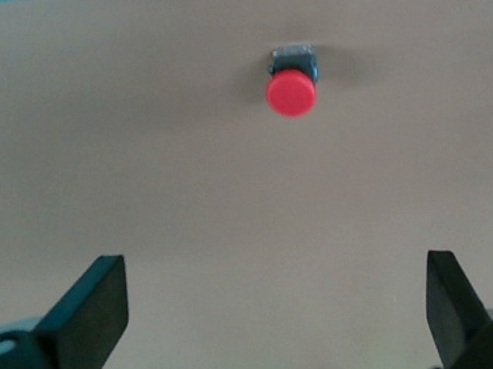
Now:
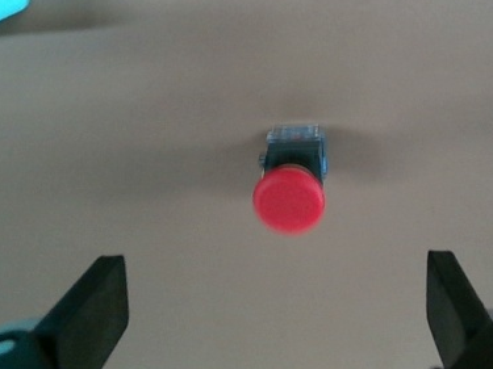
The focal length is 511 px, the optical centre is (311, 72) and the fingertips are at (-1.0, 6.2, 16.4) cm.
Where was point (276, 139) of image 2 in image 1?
[280, 55]
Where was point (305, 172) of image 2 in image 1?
[302, 75]
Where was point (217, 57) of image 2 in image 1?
out of view
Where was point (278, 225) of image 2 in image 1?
[283, 111]
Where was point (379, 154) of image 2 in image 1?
[356, 64]
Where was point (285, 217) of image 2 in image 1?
[288, 105]
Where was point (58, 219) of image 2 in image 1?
[117, 130]
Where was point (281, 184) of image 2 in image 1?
[285, 82]
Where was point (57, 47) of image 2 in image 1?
out of view
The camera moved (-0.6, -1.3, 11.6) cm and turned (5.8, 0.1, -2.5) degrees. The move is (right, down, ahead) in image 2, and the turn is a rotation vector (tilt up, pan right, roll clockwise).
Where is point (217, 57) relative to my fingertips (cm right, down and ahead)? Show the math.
In image 1: out of view, so can't triangulate
Depth ≈ 32.6 cm
Right of the camera = (x - centre x) × depth / focal length = (217 - 311) × 32.6 / 511 = -6.0 cm
Down from the camera = (y - centre y) × depth / focal length = (57 - 72) × 32.6 / 511 = -1.0 cm
Offset = (right, down, depth) - fingertips = (-6.0, -1.0, 32.6) - (-1.0, 6.2, 16.4) = (-5.0, -7.2, 16.2) cm
Is that point where the fingertips would close? no
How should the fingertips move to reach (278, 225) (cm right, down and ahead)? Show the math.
In image 1: (283, 111)
Lens distortion: small
Corrected for the turn = (283, 111) rotated by (-5.8, -0.1, 2.5) degrees = (279, 162)
Parallax in y = 162 - 225 = -63 px
Pixels from centre = 162 - 72 = 90 px
Depth = (focal length × move down - pixels from centre × move ahead) / parallax = (511 × (-1.3) - 90 × 11.6) / (-63) = (-664.3 - 1044) / (-63) = -1708.3 / (-63) = 27.1 cm
Right of the camera = (x - centre x) × depth / focal length = (278 - 311) × 27.1 / 511 = -1.8 cm
Down from the camera = (y - centre y) × depth / focal length = (225 - 72) × 27.1 / 511 = 8.1 cm
Offset = (right, down, depth) - fingertips = (-1.8, 8.1, 27.1) - (-1.0, 6.2, 16.4) = (-0.8, 1.9, 10.7) cm
Is that point where the fingertips would close? no
